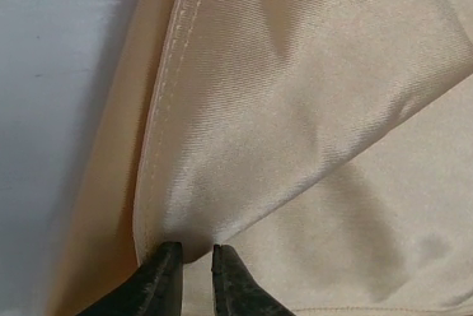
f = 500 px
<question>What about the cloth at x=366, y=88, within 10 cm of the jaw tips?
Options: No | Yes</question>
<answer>Yes</answer>
